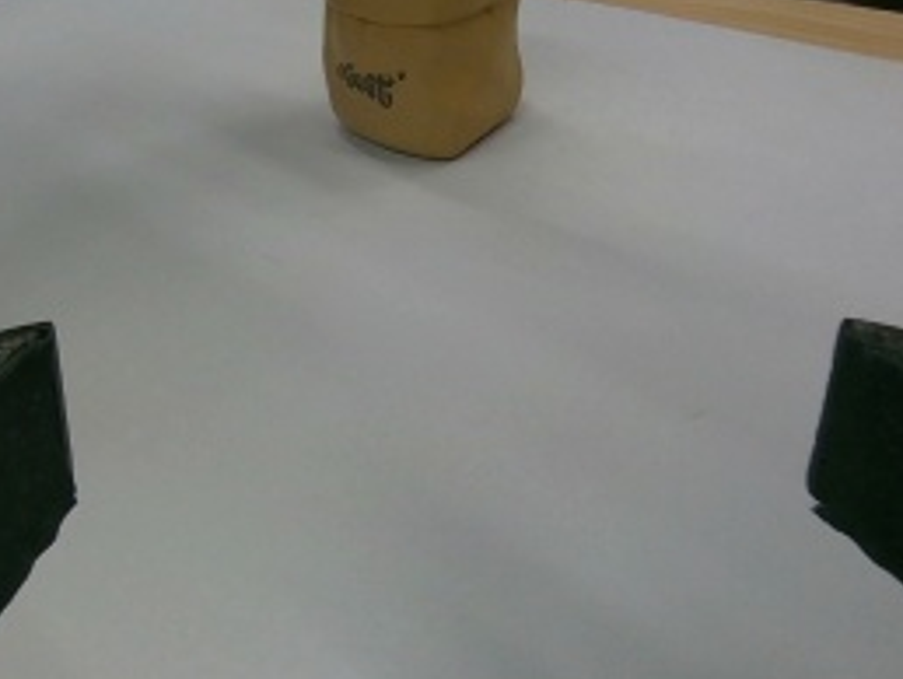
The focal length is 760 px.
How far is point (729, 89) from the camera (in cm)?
32.3
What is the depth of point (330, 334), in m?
0.245
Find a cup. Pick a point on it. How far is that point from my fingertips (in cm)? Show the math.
Where the fingertips would meet: pixel (429, 341), depth ~ 11.2 cm
Cup: pixel (425, 36), depth ~ 27.8 cm
Forward = object depth - fingertip depth = 27.8 - 11.2 = 16.6 cm
Right of the fingertips ~ 1.1 cm
Down from the fingertips ~ -10.1 cm
Distance = sqrt(forward**2 + right**2 + down**2) = sqrt(16.6**2 + 1.1**2 + (-10.1)**2) = 19.5 cm
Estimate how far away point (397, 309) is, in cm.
25.0
